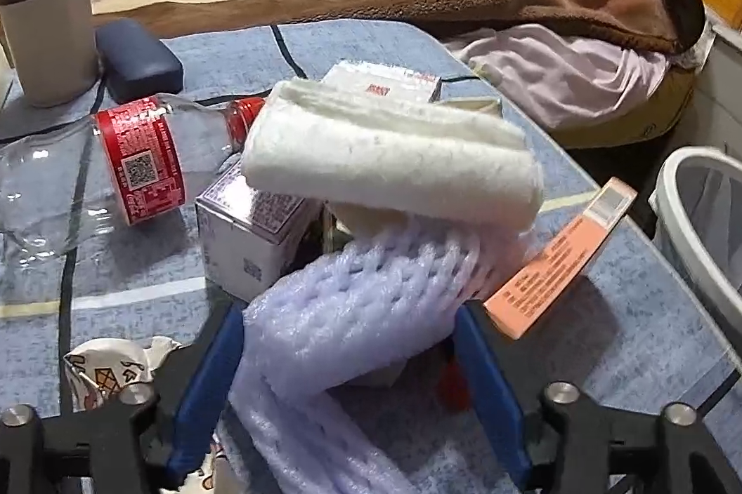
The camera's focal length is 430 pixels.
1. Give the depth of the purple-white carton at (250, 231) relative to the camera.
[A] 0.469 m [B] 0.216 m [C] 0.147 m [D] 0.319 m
C
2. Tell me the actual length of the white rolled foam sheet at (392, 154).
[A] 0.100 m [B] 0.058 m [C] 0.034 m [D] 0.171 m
A
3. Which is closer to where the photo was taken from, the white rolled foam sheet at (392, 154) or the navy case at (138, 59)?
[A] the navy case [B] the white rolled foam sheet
B
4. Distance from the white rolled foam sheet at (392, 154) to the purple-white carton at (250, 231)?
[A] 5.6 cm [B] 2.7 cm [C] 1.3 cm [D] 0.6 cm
A
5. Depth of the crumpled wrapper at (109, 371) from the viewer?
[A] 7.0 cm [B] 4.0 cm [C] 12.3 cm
C
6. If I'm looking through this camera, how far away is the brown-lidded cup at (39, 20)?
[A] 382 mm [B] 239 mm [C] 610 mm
B
